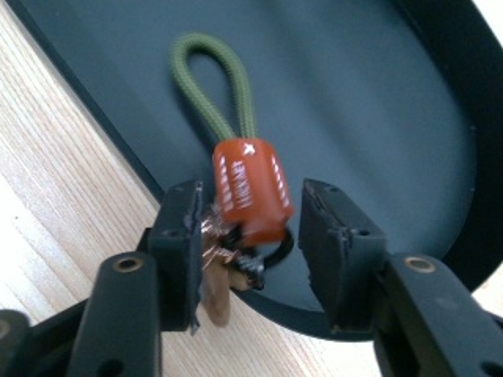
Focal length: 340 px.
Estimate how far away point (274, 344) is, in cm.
16.6
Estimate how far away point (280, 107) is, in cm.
16.6
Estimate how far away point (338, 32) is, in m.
0.168
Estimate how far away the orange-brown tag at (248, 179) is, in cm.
10.4
